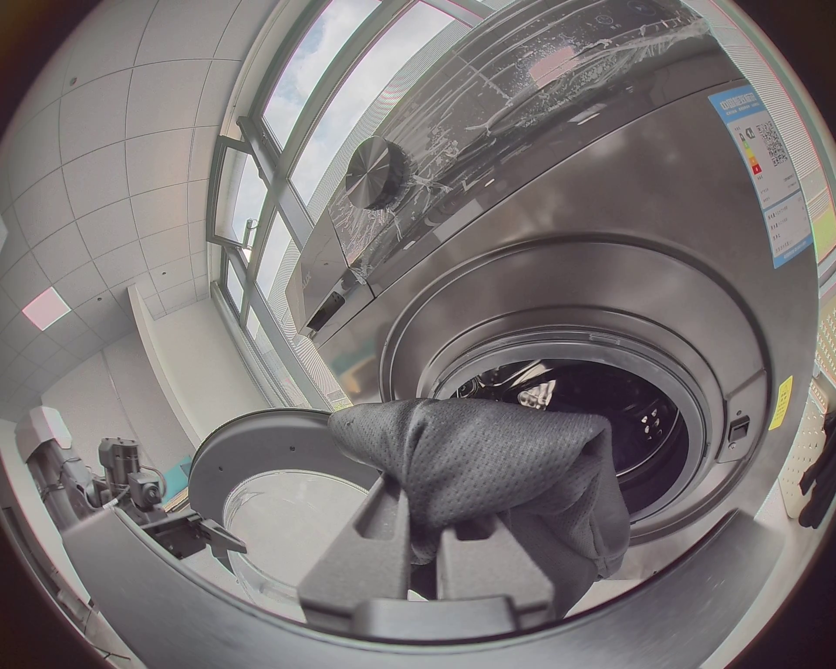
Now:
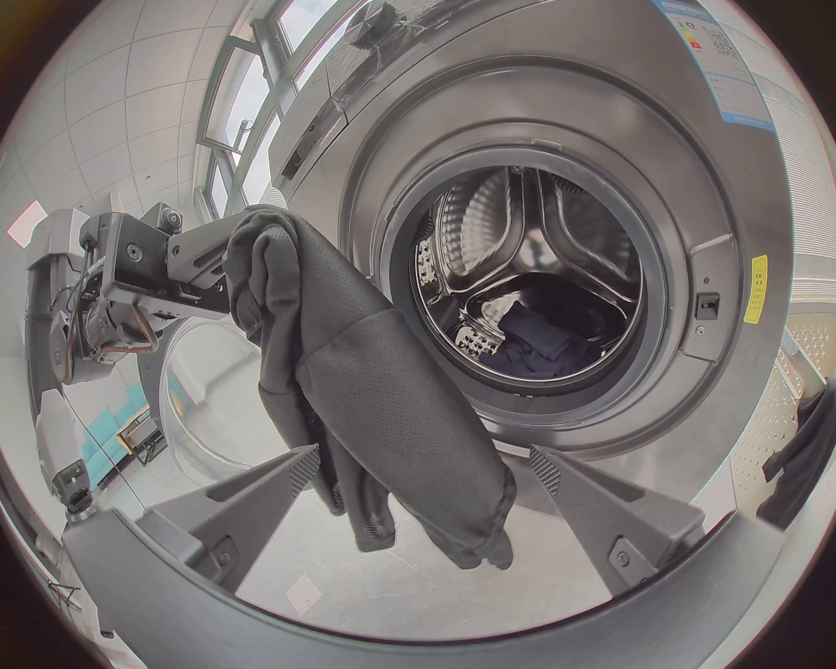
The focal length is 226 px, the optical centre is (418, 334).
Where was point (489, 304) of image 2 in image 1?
[523, 394]
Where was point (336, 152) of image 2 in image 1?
[365, 321]
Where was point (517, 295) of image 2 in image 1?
[550, 383]
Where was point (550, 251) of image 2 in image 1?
hidden
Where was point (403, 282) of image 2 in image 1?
hidden
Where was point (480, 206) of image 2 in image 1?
hidden
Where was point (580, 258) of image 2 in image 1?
hidden
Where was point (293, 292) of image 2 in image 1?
moved
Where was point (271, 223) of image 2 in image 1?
moved
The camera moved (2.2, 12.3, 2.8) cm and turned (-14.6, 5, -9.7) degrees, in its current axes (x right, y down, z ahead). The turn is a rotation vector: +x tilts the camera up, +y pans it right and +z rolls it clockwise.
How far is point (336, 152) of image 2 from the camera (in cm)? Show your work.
In image 1: (365, 321)
Lens distortion: too large to triangulate
Depth by eye ≈ 21.3 cm
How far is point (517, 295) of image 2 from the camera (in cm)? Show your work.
In image 1: (550, 383)
Lens distortion: too large to triangulate
Depth by eye ≈ 49.5 cm
